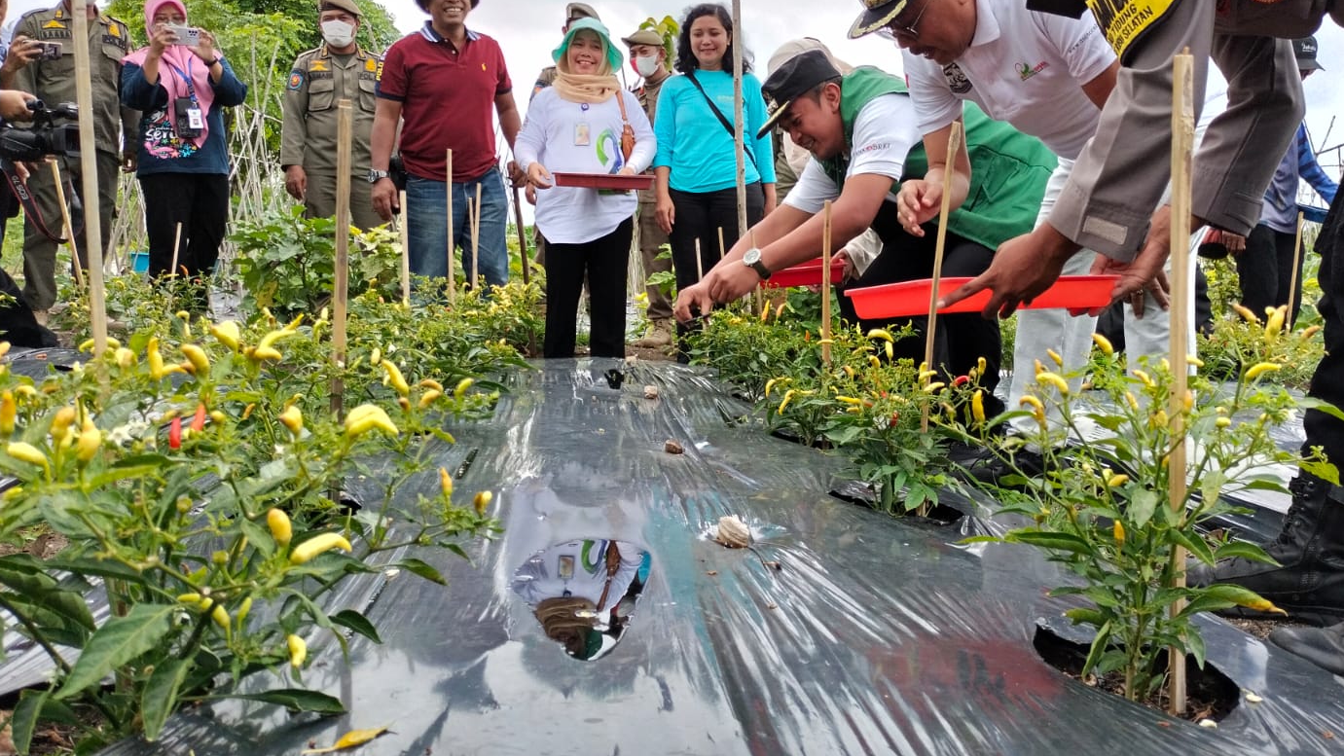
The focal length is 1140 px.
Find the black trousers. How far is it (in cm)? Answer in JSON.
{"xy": [949, 328], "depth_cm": 254.4}
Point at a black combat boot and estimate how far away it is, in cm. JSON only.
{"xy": [1308, 557], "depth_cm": 154.8}
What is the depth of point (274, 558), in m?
0.981
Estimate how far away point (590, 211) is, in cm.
335.2
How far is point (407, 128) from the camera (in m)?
3.592
